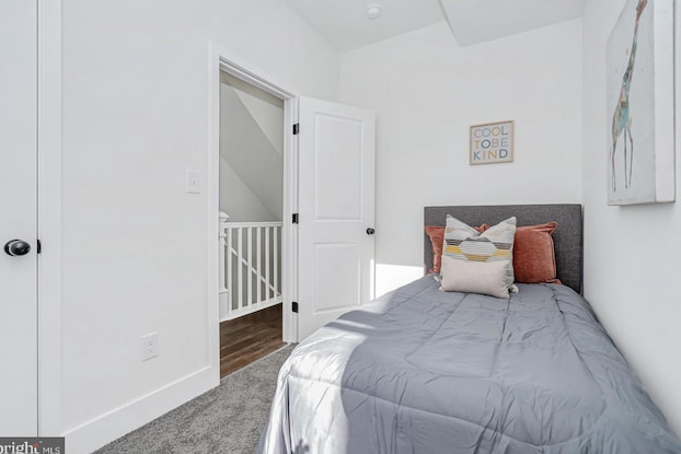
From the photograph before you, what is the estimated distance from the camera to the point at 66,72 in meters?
1.46

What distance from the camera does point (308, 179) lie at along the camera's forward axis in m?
2.91

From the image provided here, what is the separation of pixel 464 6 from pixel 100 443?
337 cm

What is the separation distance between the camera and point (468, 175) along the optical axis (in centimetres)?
299

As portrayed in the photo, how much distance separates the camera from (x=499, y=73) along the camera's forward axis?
2885 mm

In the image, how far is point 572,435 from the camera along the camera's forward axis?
0.79 meters

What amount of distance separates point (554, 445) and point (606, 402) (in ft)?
0.57

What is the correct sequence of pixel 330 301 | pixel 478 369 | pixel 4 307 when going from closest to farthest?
pixel 478 369
pixel 4 307
pixel 330 301

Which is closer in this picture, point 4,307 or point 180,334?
point 4,307

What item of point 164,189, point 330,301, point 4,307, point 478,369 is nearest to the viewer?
point 478,369

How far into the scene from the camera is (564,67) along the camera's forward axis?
2.65 m

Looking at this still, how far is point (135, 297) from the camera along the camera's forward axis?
1724 millimetres

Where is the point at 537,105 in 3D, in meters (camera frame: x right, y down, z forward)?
(1.55, -0.96, 2.74)

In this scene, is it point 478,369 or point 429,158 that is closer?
point 478,369

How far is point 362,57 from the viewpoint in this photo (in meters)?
3.49

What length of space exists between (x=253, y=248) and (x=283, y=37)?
7.52 ft

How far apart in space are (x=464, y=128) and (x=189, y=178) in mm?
2268

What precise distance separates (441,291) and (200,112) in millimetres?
1780

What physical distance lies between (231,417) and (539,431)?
1501mm

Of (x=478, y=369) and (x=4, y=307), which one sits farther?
(x=4, y=307)

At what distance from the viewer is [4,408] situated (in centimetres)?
130

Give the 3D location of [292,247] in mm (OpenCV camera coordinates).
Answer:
(-399, 175, 2904)

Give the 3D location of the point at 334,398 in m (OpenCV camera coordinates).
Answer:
(-0.02, 0.53, 1.07)
